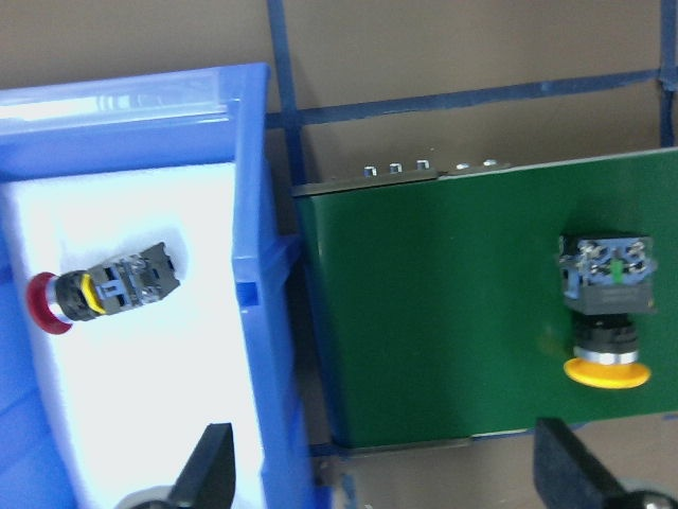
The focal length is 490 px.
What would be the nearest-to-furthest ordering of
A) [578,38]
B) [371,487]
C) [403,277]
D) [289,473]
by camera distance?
[289,473] → [403,277] → [578,38] → [371,487]

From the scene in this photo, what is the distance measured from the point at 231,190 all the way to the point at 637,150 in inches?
10.51

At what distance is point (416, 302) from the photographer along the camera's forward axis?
28.1cm

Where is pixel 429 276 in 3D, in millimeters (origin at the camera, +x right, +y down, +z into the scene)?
(49, 13, 277)

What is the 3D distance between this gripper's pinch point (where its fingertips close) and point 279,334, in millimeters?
108

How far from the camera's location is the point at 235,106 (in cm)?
24.9

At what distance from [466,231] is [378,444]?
0.457 ft

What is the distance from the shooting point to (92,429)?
33.7 centimetres

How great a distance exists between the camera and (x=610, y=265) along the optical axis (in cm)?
25.1

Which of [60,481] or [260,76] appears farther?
[60,481]

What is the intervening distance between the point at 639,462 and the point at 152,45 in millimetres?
450

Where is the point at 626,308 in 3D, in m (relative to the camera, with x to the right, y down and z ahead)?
(0.147, 0.028, 0.254)

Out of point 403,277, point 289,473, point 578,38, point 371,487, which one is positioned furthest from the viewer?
point 371,487

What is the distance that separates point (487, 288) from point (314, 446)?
0.168 meters

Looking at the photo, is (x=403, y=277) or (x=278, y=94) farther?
(x=278, y=94)

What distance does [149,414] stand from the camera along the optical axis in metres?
0.337

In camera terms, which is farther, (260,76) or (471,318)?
(471,318)

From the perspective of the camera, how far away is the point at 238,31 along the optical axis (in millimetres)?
314

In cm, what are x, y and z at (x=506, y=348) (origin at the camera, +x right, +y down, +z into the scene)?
(9.4, 5.5, 28.4)

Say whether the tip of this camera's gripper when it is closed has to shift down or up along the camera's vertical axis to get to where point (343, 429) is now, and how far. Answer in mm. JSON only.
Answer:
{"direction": "down", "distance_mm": 48}

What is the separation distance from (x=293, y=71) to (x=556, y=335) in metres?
0.229

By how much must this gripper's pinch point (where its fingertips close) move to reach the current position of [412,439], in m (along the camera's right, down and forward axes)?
(0.030, 0.054, 0.136)

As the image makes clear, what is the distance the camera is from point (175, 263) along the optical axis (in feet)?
1.048

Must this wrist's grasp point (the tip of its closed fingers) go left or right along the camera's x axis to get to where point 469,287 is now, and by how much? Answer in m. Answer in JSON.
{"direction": "right", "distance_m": 0.060}

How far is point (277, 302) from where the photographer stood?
254 millimetres

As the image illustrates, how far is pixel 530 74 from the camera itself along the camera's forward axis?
1.033 ft

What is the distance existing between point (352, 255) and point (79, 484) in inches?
10.00
